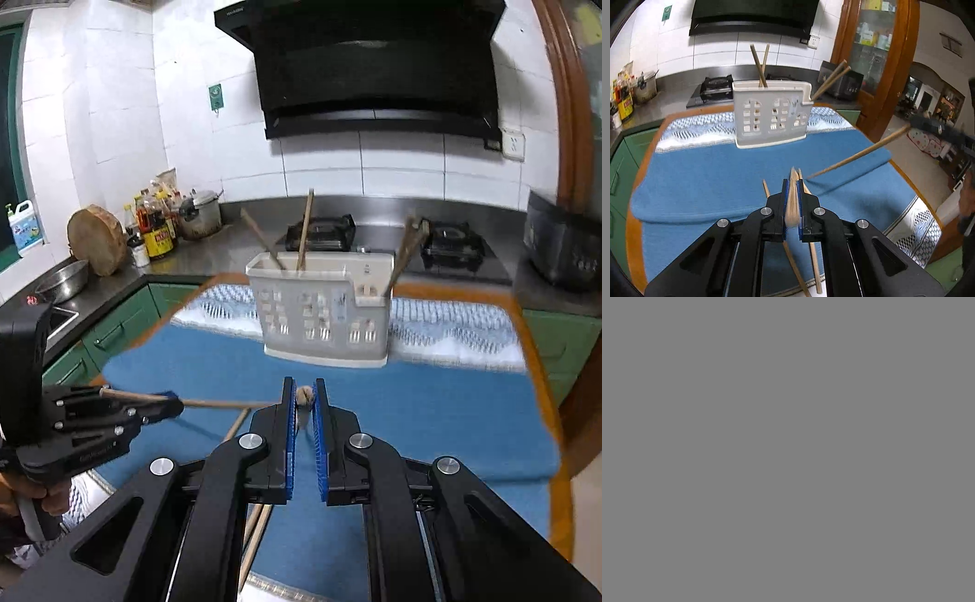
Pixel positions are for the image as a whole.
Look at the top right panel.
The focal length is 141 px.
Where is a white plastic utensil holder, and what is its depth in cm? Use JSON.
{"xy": [769, 116], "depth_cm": 29.7}
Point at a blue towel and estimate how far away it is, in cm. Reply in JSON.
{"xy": [724, 178], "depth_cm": 24.3}
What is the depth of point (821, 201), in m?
0.25
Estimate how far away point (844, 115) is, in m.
0.88
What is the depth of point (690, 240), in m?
0.14
